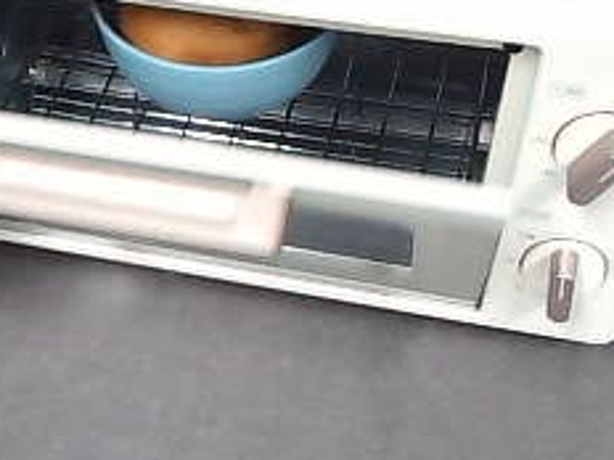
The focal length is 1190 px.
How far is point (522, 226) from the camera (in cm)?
52.0
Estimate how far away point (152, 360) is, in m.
0.606
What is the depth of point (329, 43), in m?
0.526
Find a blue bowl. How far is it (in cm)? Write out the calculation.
Pixel: (226, 91)
Edges: (112, 57), (311, 80)
Size in the image = √((311 − 112)² + (80 − 57)²) = 200 px
Physical size ≈ 9.0 cm
Depth = focal length × physical size / size in the image = 1190 × 9.0 / 200 = 53.5 cm
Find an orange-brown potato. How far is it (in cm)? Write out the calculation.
Pixel: (173, 33)
Edges: (119, 28), (290, 50)
Size in the image = √((290 − 119)² + (50 − 28)²) = 172 px
Physical size ≈ 7.6 cm
Depth = focal length × physical size / size in the image = 1190 × 7.6 / 172 = 52.6 cm
